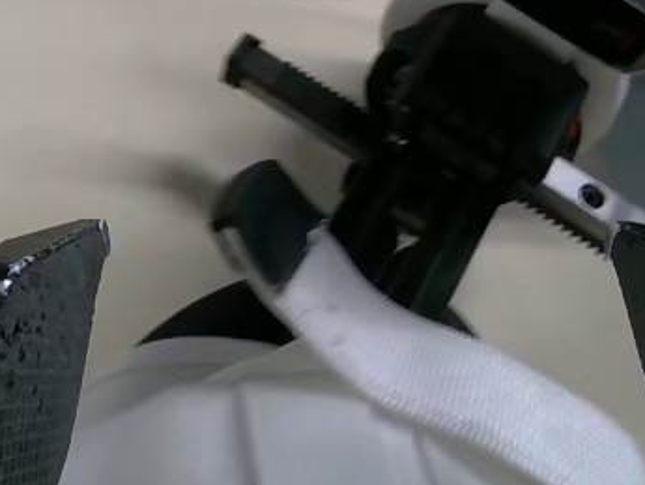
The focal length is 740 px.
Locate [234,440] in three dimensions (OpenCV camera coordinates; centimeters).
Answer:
(-1.4, 3.0, 11.4)

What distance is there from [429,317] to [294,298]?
59mm

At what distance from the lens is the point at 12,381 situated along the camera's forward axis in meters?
0.07

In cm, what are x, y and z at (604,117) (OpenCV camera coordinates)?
(7.0, -3.1, 18.2)

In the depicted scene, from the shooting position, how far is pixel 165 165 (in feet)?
0.67

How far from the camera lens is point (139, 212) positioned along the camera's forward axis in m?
0.19

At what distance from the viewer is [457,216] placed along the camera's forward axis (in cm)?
17.3

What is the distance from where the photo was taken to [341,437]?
0.12m

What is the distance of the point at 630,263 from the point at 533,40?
7.7cm

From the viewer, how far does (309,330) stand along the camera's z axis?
11.6cm

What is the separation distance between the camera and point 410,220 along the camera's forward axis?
177mm

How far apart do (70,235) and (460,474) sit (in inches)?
2.70

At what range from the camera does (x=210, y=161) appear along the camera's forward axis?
0.21 meters

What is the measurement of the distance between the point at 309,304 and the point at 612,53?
3.13 inches

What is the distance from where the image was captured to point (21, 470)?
74mm

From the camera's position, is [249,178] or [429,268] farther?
[429,268]

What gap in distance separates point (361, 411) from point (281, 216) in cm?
3.4

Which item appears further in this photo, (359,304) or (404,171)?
(404,171)

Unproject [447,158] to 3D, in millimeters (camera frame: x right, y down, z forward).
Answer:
(29, -19, 169)

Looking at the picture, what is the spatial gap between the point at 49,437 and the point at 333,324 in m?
0.05

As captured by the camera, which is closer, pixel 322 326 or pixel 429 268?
pixel 322 326
